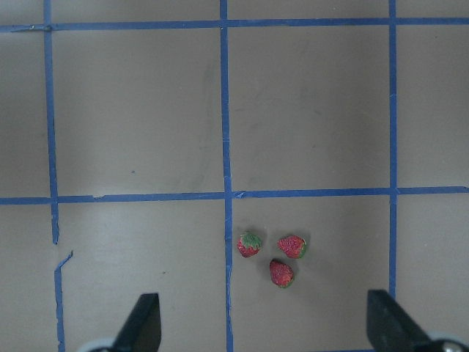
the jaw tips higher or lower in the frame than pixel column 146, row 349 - Higher.
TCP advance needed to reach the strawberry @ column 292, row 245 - 29.8cm.
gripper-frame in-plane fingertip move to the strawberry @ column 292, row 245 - 6.1cm right, then 6.6cm down.
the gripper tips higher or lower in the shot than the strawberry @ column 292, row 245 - Lower.
